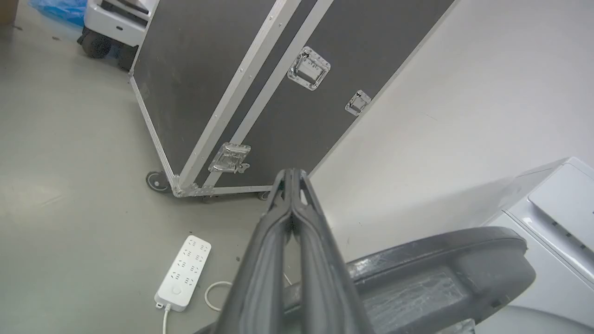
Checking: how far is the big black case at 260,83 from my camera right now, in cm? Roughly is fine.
70 cm
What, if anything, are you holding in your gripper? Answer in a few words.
Nothing that can be seen.
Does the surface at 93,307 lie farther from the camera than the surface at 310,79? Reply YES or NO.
NO
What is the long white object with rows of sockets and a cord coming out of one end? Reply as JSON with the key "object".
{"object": "power strip"}
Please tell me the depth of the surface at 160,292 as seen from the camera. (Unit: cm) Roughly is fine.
63 cm
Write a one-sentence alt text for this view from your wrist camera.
A tilted view past a gripper shows a dark wheeled case with metal edges and a white power strip on a grey floor.
